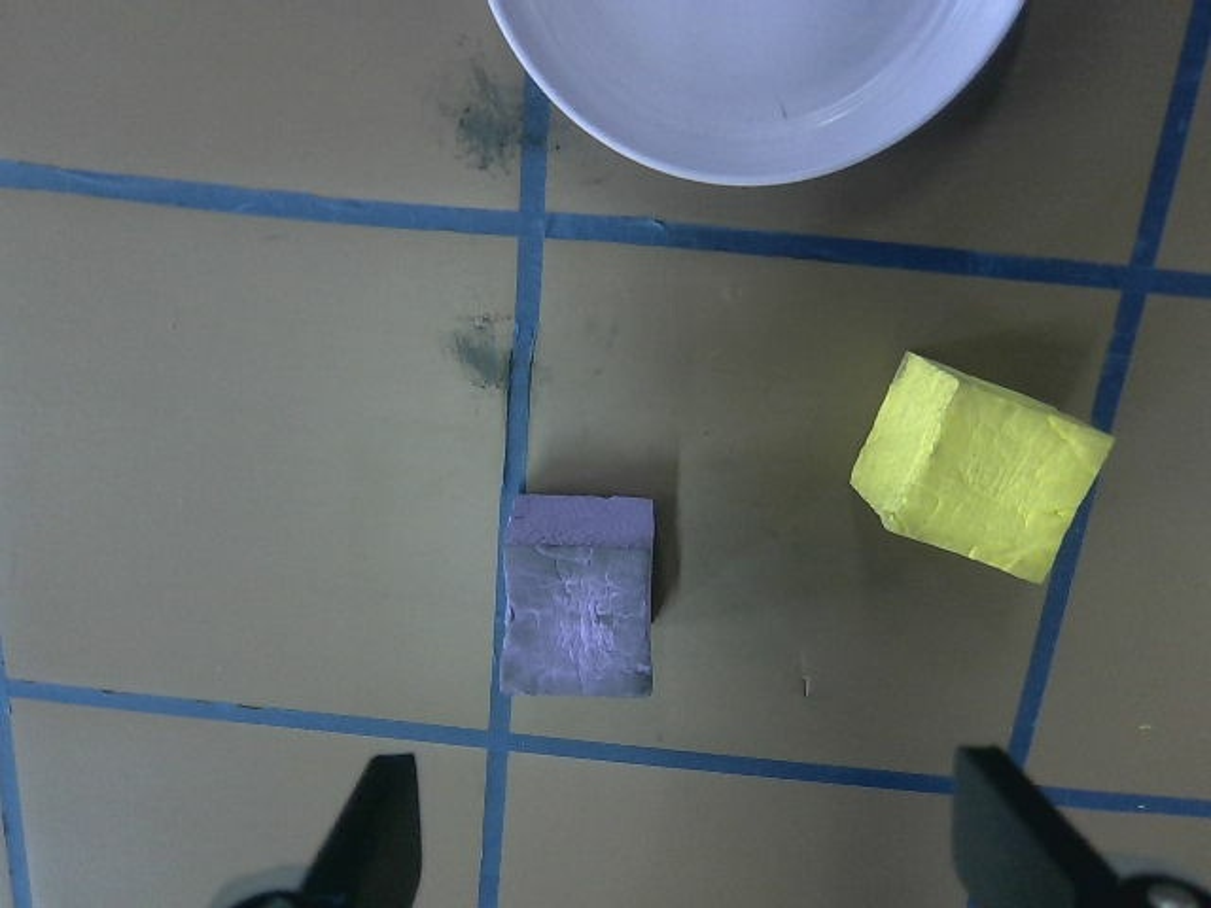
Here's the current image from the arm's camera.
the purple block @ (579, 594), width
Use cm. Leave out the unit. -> 5.4
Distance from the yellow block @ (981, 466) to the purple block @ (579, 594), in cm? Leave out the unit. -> 15.2
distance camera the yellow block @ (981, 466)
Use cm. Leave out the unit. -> 30.8
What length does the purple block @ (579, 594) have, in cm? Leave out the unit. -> 8.1
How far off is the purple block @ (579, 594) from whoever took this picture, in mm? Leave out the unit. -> 328
